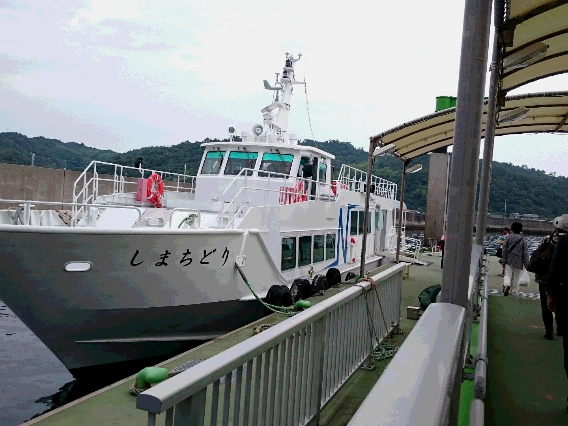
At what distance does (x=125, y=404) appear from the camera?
15.9 ft

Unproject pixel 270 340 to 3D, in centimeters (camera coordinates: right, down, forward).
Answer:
(-7, 63, 252)

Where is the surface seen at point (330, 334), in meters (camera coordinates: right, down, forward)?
(0.35, 0.91, 3.84)

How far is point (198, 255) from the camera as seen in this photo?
7447mm

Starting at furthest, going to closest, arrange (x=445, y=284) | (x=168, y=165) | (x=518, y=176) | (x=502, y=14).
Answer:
(x=518, y=176)
(x=168, y=165)
(x=502, y=14)
(x=445, y=284)

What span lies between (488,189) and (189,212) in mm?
5099

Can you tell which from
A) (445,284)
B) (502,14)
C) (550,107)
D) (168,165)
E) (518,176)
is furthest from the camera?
(518,176)

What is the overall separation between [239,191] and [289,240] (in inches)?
73.9

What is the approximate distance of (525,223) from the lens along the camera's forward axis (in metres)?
60.1

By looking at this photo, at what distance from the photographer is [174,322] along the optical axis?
7.69m

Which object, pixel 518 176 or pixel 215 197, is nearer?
pixel 215 197

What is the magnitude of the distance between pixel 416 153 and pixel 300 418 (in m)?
10.4

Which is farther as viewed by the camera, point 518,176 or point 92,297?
point 518,176

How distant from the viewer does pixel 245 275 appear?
840 centimetres

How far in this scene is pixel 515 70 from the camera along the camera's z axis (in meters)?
7.63

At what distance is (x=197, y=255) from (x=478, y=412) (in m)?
5.42

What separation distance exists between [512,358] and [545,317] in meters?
1.26

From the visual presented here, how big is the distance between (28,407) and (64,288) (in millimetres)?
2050

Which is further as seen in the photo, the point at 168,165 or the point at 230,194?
the point at 168,165

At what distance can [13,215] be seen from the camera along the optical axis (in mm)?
7544

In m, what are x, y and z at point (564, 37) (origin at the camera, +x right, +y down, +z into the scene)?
(3.80, -2.38, 6.97)

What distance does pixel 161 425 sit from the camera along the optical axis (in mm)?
4351

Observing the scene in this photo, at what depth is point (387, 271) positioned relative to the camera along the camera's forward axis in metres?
5.84
